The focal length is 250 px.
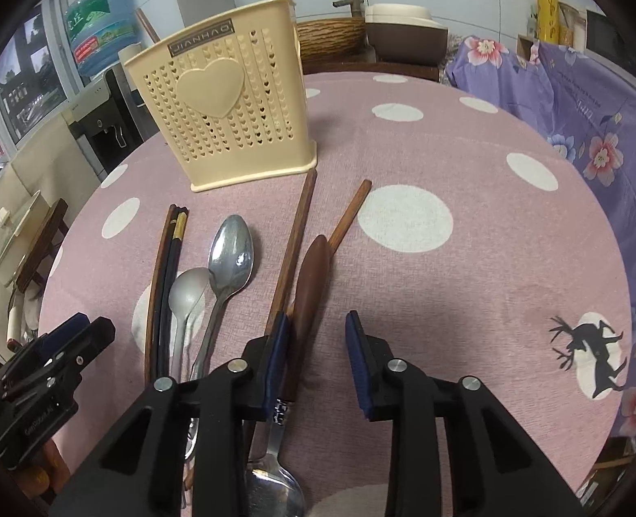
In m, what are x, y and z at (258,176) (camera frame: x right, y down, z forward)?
(-0.056, -0.077, 0.222)

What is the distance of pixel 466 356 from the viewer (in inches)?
4.31

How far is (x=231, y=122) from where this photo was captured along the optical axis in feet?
0.571

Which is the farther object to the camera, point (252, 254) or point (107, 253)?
point (107, 253)

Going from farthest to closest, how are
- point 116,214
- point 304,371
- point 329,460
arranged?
point 116,214 > point 304,371 > point 329,460

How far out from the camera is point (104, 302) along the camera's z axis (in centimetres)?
16.5

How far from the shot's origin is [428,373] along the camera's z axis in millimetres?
109

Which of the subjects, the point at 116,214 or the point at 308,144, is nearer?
the point at 308,144

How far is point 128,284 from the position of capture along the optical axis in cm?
17.3

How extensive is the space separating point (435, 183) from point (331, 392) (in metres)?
0.178

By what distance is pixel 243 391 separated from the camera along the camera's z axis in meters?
0.069

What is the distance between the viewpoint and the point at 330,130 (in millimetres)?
267

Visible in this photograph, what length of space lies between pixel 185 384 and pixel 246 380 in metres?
0.023

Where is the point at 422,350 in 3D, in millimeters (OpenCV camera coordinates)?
(55, 48, 117)

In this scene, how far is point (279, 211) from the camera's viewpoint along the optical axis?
19.3cm

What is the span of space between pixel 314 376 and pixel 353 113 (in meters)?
0.311

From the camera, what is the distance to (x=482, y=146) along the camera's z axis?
0.221 meters

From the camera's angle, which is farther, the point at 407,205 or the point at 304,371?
the point at 407,205

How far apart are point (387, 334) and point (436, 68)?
0.731 meters

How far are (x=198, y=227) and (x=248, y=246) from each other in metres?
0.075

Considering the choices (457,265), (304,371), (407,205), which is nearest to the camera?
(304,371)

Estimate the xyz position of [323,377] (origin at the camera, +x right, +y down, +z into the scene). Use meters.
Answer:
(0.003, 0.061, 0.117)

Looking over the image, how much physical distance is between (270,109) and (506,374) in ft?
0.788
